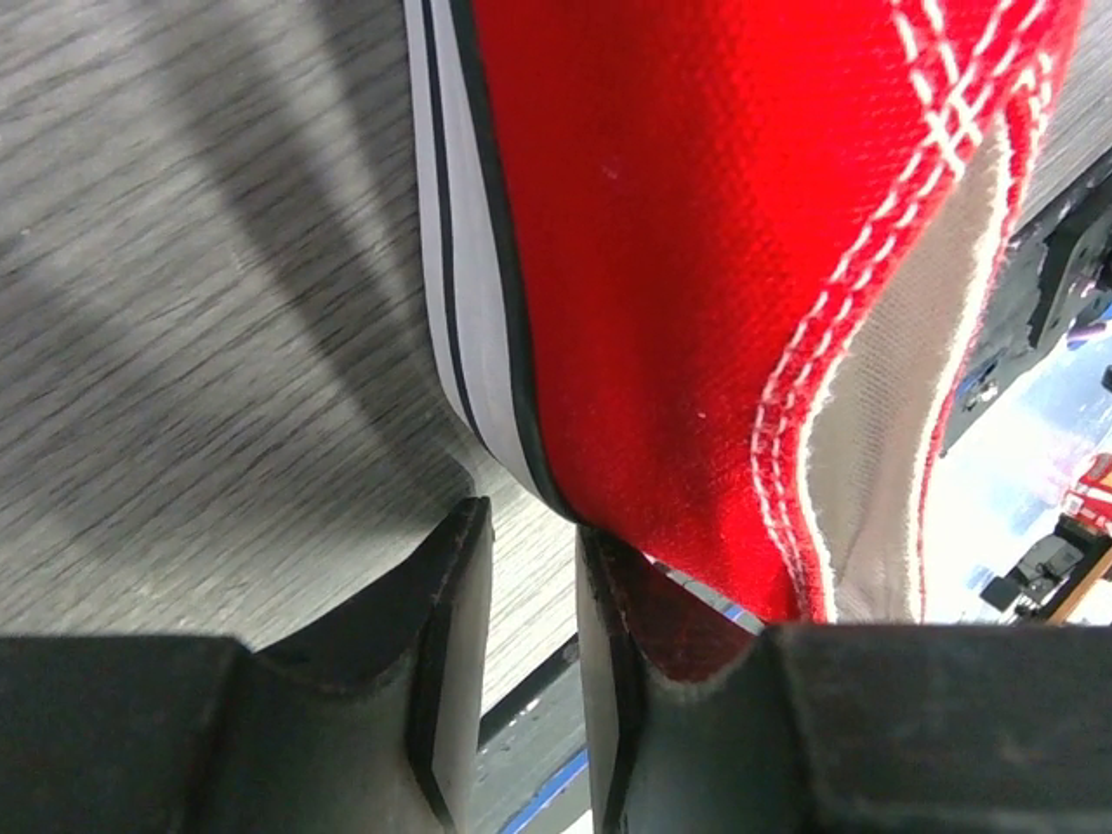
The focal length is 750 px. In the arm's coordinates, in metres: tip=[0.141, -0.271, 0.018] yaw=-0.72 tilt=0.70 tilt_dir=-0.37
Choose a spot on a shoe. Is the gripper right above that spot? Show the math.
Shoe: at (723, 172)
Where the gripper would land: (501, 489)
Offset right in the picture ≈ -0.009 m (measured parallel to the ground, though from here the point appears right of the landing spot)
Offset up in the picture ≈ 0.081 m
Picture right, in the arm's axes = (cos(yaw), sin(yaw)) = (cos(-0.72), sin(-0.72)) = (0.752, -0.659)
Picture up, in the arm's axes = (-sin(yaw), cos(yaw)) = (0.659, 0.752)
Move = offset right × picture right + offset up × picture up = -0.009 × (0.752, -0.659) + 0.081 × (0.659, 0.752) = (0.047, 0.067) m
Goal = tip + move = (0.141, -0.271) + (0.047, 0.067) = (0.188, -0.204) m
Length of the move = √(0.047² + 0.067²) = 0.082 m
Lined up (within 0.02 m)? 0.082 ≥ 0.02, so no
